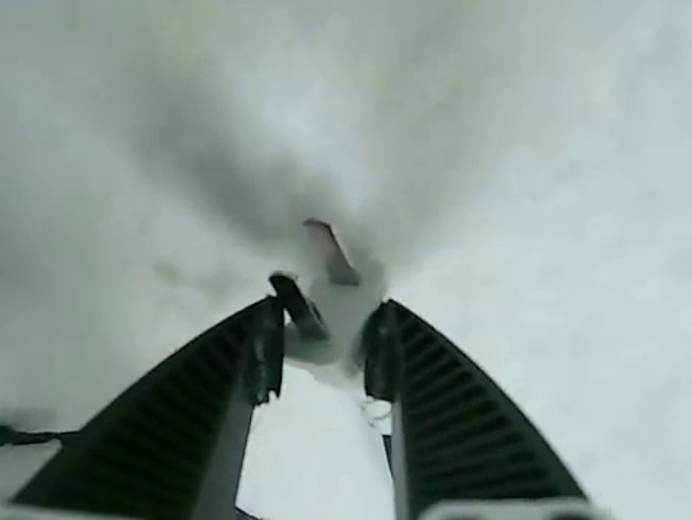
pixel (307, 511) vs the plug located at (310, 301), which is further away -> Pixel (307, 511)
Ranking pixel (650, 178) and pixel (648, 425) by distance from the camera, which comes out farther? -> Pixel (648, 425)
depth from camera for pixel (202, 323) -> 142 mm
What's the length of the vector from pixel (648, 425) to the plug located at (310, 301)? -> 78 mm
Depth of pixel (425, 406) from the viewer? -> 103 mm
